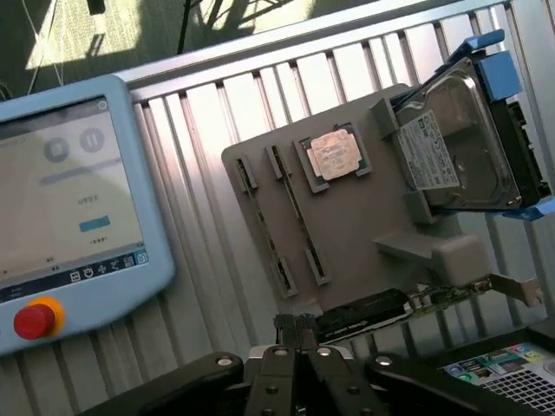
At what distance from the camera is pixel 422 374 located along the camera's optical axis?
9.1cm

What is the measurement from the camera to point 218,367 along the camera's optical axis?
0.09 m

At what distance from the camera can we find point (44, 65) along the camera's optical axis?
118.1 centimetres

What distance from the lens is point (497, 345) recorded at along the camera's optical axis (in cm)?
34.8

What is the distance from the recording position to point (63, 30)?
1.18 meters

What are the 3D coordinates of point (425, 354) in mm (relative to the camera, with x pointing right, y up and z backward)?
(159, -152, -363)

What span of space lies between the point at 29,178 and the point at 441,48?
0.44 meters

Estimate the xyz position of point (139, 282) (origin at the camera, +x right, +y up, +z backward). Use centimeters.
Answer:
(-12.6, -6.5, -31.2)

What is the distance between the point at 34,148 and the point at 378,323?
13.84 inches

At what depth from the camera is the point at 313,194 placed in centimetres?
35.0

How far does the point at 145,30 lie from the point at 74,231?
1.11 meters

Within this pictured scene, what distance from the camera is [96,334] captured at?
35.4 cm

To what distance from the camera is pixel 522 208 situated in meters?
0.21

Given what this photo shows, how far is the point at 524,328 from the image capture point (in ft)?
1.15

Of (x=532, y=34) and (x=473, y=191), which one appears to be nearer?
(x=473, y=191)

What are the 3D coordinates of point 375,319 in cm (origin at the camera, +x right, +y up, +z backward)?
(8.1, -8.8, -28.1)

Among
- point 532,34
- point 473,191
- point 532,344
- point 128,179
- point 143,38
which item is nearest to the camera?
point 473,191

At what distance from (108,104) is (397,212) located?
0.996ft

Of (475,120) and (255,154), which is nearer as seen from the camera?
(475,120)

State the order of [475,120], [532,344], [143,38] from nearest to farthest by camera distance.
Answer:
1. [475,120]
2. [532,344]
3. [143,38]

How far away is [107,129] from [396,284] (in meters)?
0.33

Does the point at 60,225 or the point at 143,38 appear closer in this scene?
the point at 60,225

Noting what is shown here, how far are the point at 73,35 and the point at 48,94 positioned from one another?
111.9 cm
